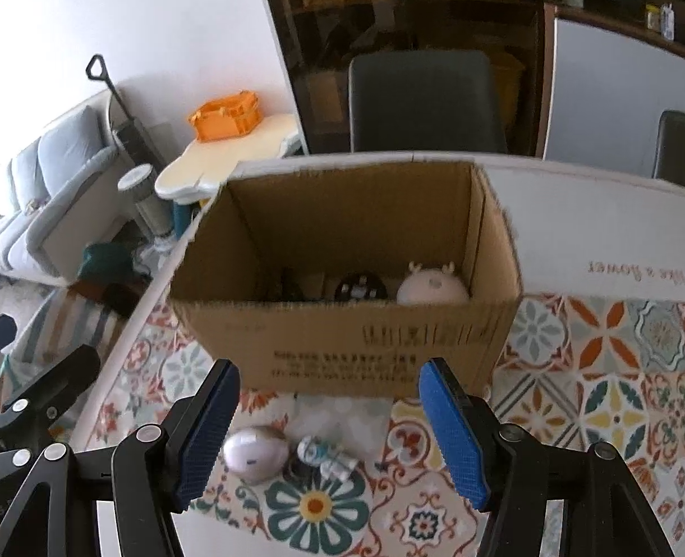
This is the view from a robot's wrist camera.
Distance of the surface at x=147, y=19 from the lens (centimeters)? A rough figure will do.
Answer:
It's roughly 114 centimeters from the lens.
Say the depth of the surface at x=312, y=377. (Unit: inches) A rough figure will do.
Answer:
Roughly 11 inches.
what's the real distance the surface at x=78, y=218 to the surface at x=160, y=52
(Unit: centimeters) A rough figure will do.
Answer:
Straight line: 95 centimeters.
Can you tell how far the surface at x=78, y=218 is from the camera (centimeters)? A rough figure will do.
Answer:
That's 139 centimeters.
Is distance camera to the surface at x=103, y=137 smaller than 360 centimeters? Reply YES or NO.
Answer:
YES
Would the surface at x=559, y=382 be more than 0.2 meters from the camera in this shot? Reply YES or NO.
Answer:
YES
